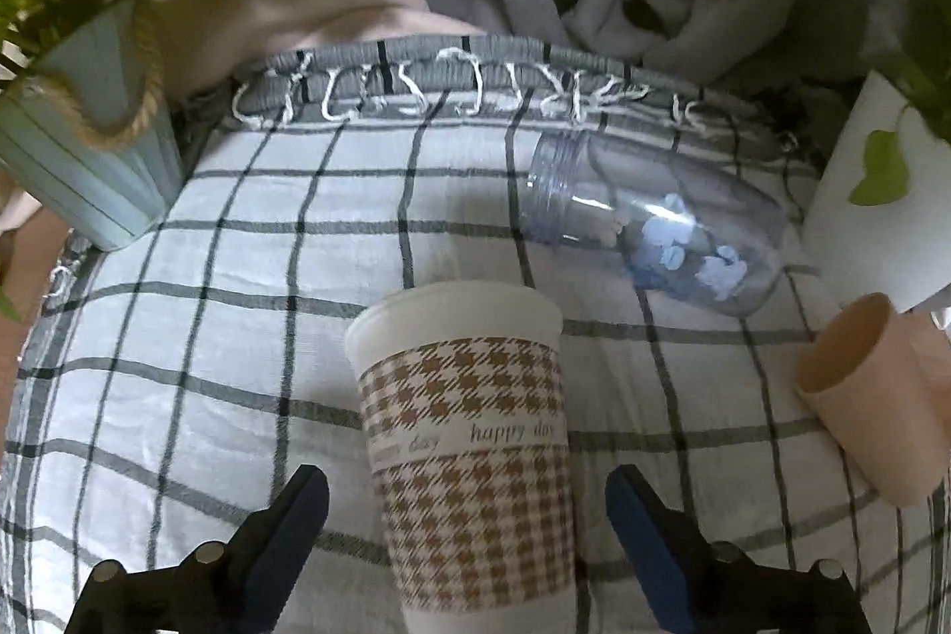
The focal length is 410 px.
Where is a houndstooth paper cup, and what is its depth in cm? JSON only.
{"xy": [455, 363], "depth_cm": 10.4}
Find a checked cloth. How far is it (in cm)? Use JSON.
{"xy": [185, 369], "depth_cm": 17.3}
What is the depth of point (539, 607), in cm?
8.9
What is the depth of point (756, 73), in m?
0.220
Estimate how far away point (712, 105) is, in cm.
24.9
